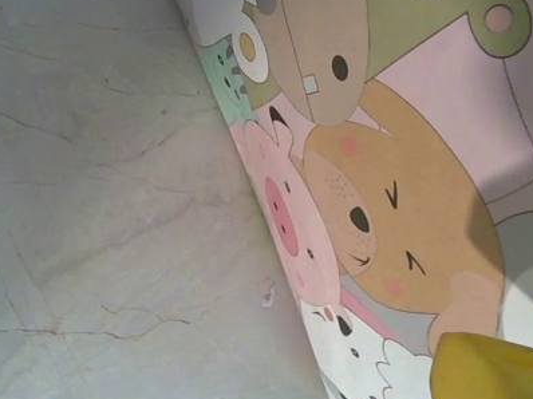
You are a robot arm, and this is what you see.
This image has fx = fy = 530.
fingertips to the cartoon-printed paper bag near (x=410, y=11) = 43 mm right, 53 mm up, 42 mm forward
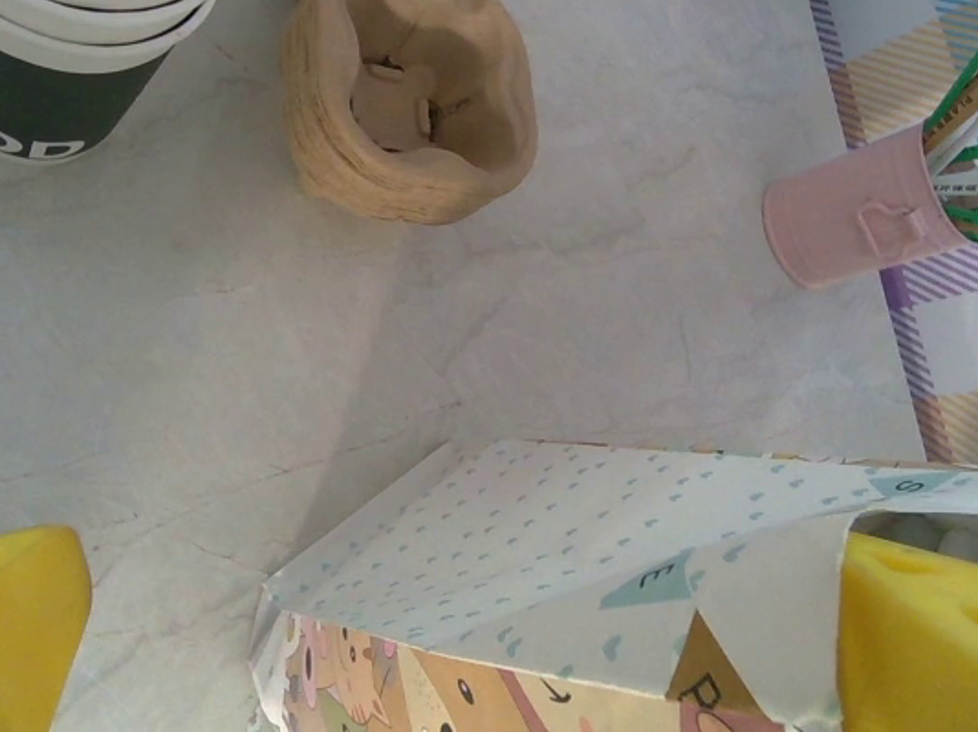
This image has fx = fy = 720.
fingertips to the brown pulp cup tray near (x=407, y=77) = 8 mm left, 16 mm up, 282 mm forward
